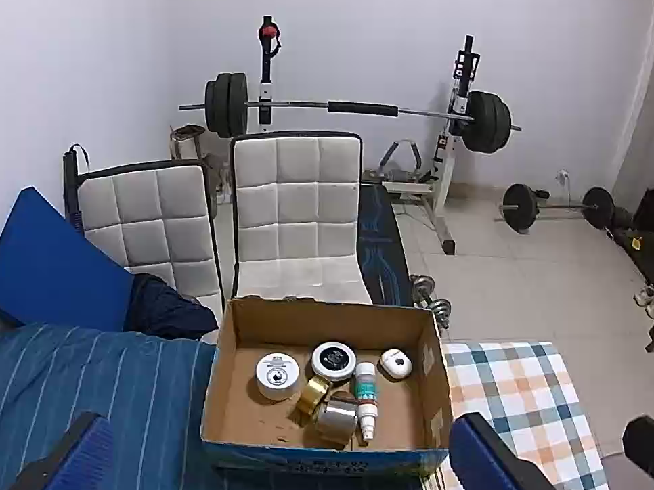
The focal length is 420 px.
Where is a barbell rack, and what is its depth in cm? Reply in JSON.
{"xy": [363, 107], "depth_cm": 180.9}
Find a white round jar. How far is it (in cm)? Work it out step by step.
Location: (277, 374)
Endpoints: (277, 352), (277, 400)
Apparent span = 400 - 352 = 48 px
Real span ~ 7.8 cm
Distance from the camera = focal length * real span / apparent span = 420 * 7.8 / 48 = 68.2 cm
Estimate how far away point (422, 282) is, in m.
1.78
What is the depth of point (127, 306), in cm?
110.7
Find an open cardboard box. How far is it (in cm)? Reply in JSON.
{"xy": [435, 374], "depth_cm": 61.0}
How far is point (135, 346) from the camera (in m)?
0.72
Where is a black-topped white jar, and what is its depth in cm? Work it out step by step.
Location: (334, 360)
Endpoints: (312, 352), (354, 370)
Apparent span = sqrt((354 - 312)**2 + (370 - 352)**2) = 46 px
Real span ~ 7.7 cm
Distance from the camera = focal length * real span / apparent span = 420 * 7.7 / 46 = 70.3 cm
